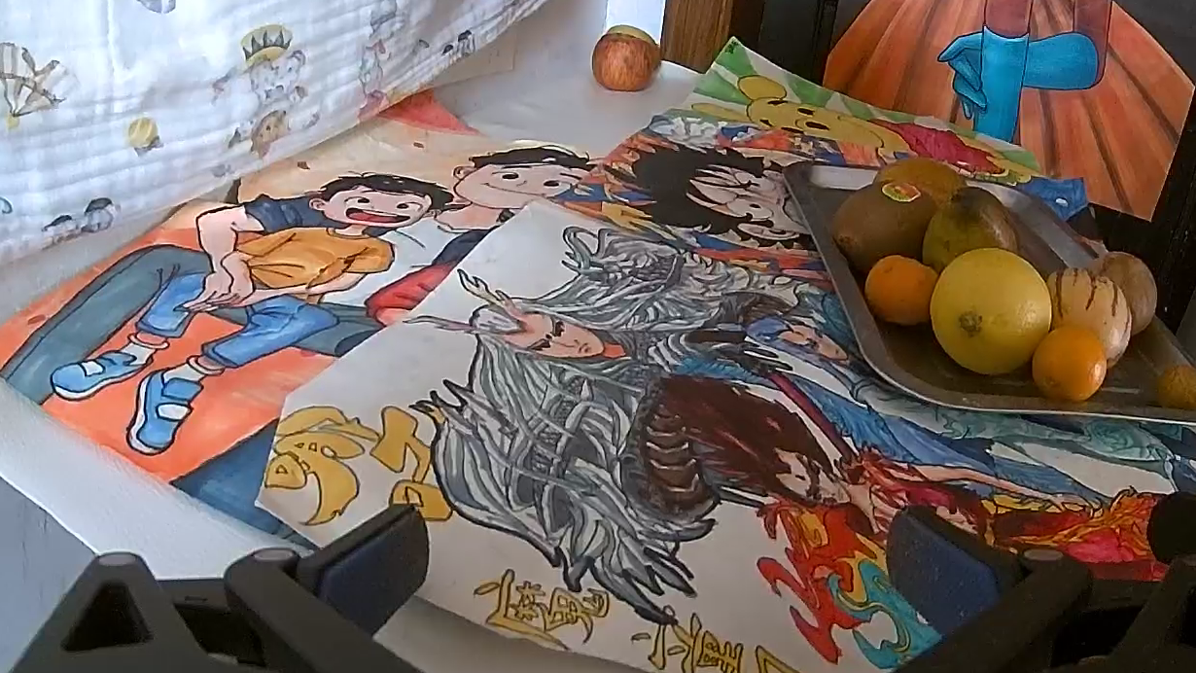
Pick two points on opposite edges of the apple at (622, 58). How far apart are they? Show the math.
True span: about 6.3 cm
Opposite edges: (596, 45), (654, 74)
Apparent span = sqrt((654 - 596)^2 + (74 - 45)^2) = 65 px
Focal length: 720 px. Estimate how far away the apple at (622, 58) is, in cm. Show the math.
Depth = focal length * true span / apparent span = 720 * 6.3 / 65 = 69.8 cm
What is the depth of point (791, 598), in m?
0.169
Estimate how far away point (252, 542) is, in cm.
16.4
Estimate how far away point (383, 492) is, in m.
0.175
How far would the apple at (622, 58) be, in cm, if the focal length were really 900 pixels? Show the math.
Depth = focal length * true span / apparent span = 900 * 6.3 / 65 = 87.2 cm
